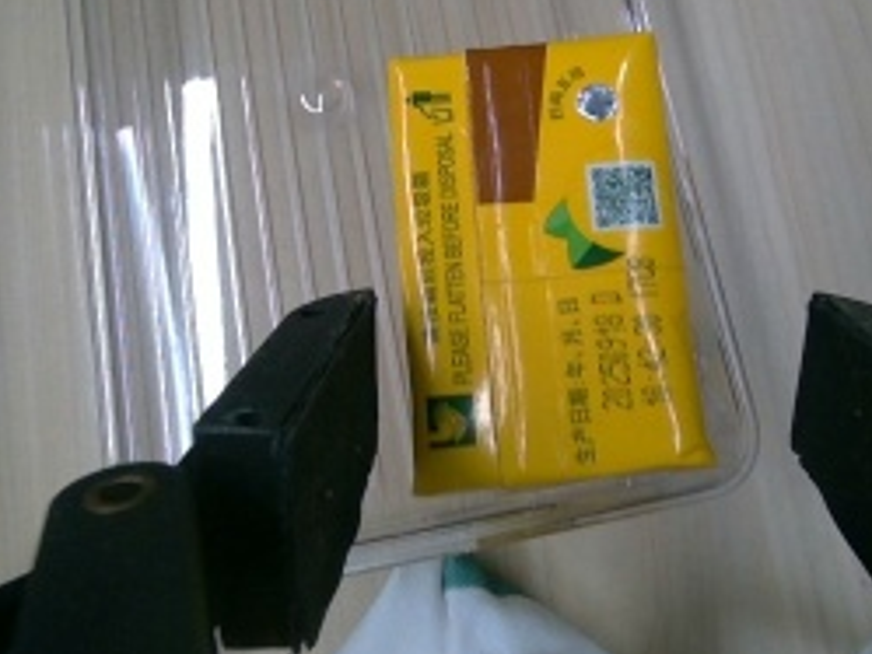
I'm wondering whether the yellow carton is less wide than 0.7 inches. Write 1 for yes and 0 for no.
0

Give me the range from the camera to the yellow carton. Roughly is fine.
4 inches.

